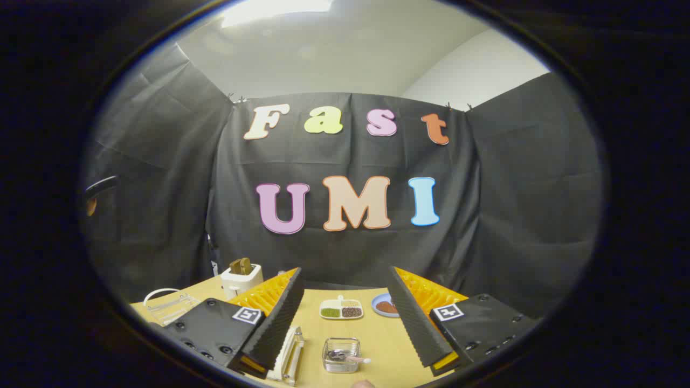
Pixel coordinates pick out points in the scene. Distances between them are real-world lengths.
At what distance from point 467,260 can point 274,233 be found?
1.128 meters

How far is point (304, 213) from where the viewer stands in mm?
902

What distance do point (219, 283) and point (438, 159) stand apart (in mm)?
1484

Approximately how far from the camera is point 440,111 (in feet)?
3.342

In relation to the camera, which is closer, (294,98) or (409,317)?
(409,317)

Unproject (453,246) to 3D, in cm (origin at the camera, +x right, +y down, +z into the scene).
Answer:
(59.9, 29.5, 84.7)

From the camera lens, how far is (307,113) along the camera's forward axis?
3.253 ft

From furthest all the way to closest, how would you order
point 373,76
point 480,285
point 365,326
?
point 373,76
point 480,285
point 365,326

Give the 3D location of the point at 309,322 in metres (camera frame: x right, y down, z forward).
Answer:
(-0.134, 0.479, 0.457)

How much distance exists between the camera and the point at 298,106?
1.001 m

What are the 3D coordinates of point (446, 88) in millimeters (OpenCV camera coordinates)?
(947, -1249, 1151)

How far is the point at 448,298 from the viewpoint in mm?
79

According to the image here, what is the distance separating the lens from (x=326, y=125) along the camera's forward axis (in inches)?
38.74

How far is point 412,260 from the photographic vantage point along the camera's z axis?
2.805ft

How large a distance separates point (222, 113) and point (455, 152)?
1.644 m

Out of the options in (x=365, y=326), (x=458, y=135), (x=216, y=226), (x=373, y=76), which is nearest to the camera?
(x=365, y=326)

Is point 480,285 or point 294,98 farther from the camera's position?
point 294,98

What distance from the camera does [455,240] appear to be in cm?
85.1

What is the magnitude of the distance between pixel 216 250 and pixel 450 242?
1403 millimetres

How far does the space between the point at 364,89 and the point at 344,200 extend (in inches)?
77.43

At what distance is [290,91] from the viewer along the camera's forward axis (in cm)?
163.1

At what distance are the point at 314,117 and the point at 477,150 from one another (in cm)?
109.8

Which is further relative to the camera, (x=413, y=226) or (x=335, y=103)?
(x=335, y=103)
